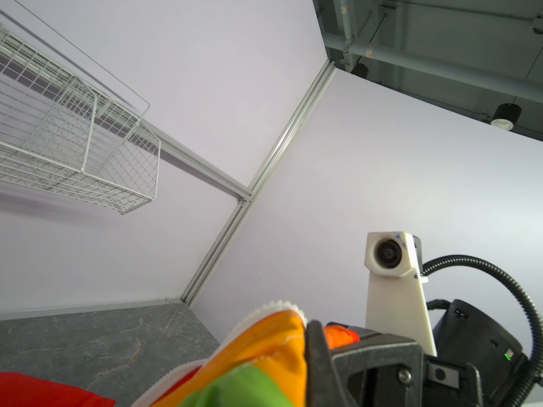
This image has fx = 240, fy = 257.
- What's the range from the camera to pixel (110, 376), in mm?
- roughly 475 mm
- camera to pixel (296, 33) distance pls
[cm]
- roughly 72.3 cm
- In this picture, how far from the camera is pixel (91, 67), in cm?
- roughly 42.2 cm
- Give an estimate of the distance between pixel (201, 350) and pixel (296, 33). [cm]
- roughly 87.9 cm
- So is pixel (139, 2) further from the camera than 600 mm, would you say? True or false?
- false
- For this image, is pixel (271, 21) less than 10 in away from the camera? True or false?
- false
